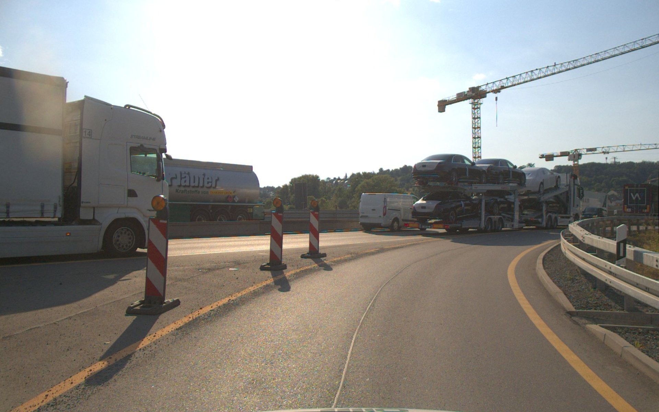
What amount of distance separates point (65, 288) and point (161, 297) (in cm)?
250

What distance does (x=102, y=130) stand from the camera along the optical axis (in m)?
13.5

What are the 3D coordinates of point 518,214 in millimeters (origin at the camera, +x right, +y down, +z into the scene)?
(12025, 750, 36239)

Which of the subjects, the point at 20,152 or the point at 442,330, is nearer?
the point at 442,330

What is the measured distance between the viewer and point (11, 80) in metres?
11.9

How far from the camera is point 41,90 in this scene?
1239 centimetres

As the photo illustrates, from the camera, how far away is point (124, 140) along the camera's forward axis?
14002mm

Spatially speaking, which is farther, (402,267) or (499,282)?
(402,267)

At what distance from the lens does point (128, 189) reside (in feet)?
46.2

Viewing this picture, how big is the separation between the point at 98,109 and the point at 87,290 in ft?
19.8

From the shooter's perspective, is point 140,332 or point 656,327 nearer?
point 140,332

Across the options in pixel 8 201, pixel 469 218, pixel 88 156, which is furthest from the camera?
pixel 469 218

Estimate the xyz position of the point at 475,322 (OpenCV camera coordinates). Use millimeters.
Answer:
(1855, 1503, 7299)

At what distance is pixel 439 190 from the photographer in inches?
1186

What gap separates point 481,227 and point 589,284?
18.6m

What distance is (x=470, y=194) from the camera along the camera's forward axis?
1293 inches

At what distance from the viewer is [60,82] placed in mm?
12764

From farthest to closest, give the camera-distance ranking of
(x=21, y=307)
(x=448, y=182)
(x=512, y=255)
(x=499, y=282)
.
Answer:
(x=448, y=182) > (x=512, y=255) > (x=499, y=282) > (x=21, y=307)

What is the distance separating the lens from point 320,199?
15.1 m

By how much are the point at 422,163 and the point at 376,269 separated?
1493cm

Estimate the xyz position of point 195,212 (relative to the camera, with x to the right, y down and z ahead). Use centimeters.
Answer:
(-700, 44, 2779)

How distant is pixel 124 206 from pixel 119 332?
839 centimetres

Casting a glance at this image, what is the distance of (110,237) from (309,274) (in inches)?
219
